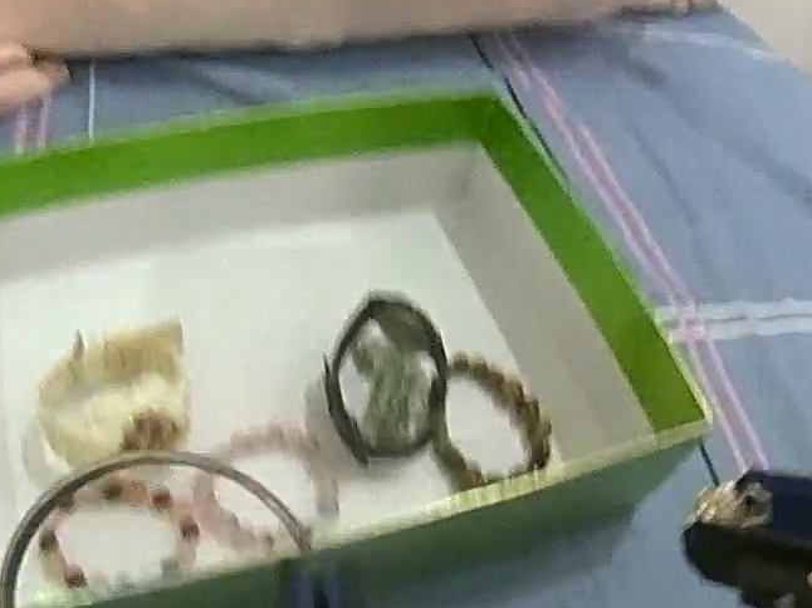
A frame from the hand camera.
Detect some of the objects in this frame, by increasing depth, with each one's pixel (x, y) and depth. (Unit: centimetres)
- cream hair scrunchie: [126, 391]; 28.9 cm
- brown beaded bracelet: [117, 491]; 30.8 cm
- pink beaded bracelet: [279, 437]; 33.0 cm
- brown beaded bracelet: [505, 390]; 34.6 cm

